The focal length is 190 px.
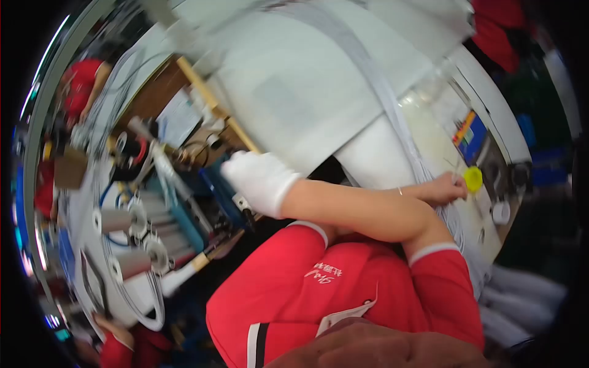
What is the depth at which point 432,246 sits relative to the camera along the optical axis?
20.6 centimetres

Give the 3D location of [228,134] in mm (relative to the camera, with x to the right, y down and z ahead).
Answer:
(-161, -103, 399)

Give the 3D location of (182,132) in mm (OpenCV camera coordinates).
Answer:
(-288, -117, 389)

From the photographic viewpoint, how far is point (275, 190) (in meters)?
0.25

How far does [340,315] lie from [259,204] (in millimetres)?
176

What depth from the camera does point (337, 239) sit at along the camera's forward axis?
0.36 metres

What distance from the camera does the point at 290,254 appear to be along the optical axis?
26.5 centimetres

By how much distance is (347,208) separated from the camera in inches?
9.80

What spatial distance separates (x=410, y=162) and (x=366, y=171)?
112 millimetres

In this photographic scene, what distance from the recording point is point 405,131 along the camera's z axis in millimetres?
383

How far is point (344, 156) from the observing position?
41.4cm

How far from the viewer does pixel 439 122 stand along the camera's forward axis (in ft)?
1.30

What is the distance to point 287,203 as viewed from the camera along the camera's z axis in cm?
24.9

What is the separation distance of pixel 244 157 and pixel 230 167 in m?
0.03

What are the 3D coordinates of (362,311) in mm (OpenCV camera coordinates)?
(75, 156, 176)
